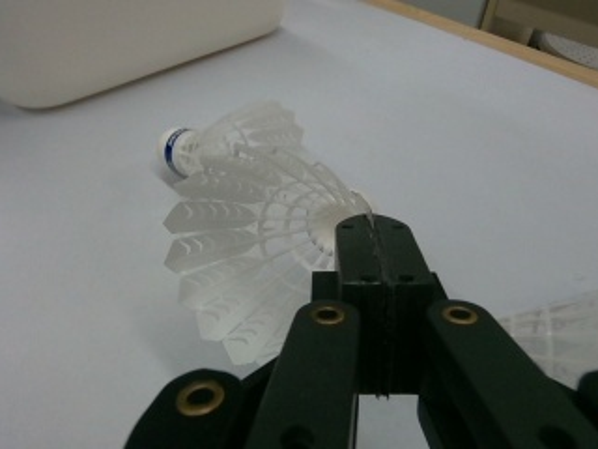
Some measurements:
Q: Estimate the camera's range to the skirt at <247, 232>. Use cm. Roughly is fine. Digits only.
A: 15
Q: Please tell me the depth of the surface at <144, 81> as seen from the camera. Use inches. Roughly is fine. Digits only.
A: 12
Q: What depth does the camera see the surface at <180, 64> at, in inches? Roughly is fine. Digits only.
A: 13
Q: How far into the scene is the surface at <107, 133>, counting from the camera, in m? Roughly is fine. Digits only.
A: 0.27
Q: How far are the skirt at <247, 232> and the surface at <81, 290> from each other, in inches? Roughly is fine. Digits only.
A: 3
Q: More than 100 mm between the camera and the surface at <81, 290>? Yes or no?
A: Yes
